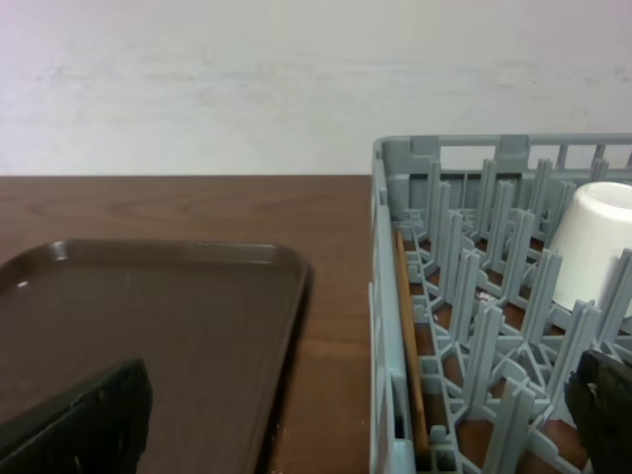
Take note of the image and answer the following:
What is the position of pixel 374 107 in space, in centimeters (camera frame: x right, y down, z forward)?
(8.0, -17.5, 57.2)

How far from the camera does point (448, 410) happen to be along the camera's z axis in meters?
0.25

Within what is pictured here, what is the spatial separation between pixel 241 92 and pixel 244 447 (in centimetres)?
45.7

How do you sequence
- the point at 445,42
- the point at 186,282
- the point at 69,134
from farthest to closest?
the point at 69,134 > the point at 445,42 > the point at 186,282

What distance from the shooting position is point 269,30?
21.33 inches

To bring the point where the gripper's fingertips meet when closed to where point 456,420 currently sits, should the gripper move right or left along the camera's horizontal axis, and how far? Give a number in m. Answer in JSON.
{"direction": "right", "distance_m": 0.076}

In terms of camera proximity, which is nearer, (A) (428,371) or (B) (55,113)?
(A) (428,371)

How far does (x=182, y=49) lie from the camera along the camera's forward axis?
0.57m

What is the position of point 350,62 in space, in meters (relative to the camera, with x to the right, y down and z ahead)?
(0.046, -0.225, 0.547)

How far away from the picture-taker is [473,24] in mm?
508

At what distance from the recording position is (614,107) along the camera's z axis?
530 mm

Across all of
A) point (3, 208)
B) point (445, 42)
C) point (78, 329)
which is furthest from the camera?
point (3, 208)

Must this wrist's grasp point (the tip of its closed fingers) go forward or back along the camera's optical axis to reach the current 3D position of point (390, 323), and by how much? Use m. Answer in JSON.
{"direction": "forward", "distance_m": 0.105}

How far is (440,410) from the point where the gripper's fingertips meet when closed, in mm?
195

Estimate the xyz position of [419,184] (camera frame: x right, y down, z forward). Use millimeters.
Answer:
(117, -58, 471)

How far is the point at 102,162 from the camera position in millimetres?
666

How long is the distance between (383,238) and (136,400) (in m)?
0.20

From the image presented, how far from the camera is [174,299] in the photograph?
1.299 feet

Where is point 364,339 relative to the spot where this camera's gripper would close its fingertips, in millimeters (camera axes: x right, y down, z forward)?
(31, 47, 244)

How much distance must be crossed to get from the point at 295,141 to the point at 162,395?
39.8 centimetres

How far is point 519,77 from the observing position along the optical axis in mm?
529

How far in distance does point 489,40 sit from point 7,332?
589 millimetres

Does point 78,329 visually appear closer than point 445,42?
Yes

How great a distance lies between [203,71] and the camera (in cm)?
57.8

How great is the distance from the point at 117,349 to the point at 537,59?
56.3cm

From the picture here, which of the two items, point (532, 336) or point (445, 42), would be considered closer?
point (532, 336)

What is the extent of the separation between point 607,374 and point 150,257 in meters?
0.45
